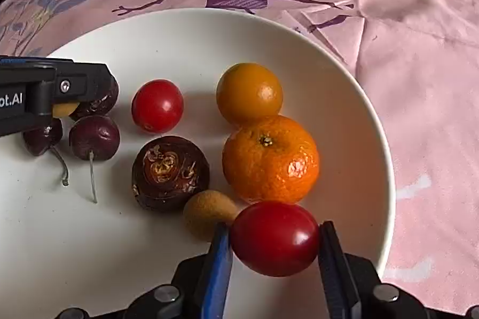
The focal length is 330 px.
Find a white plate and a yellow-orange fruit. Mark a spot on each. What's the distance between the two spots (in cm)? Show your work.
White plate: pixel (79, 270), depth ≈ 13.9 cm
Yellow-orange fruit: pixel (248, 93), depth ≈ 16.6 cm
Gap in the image plane ≈ 12.6 cm
Depth gap = 16.6 − 13.9 = 2.7 cm
Straight-line distance = √(gap in the image plane² + depth gap²) = √(12.6² + 2.7²) = 12.9 cm
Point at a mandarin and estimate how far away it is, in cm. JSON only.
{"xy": [270, 159], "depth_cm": 13.9}
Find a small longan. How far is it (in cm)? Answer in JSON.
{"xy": [207, 207], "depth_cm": 13.8}
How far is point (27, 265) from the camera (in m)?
0.136
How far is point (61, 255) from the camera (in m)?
0.143
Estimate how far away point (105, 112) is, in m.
0.188
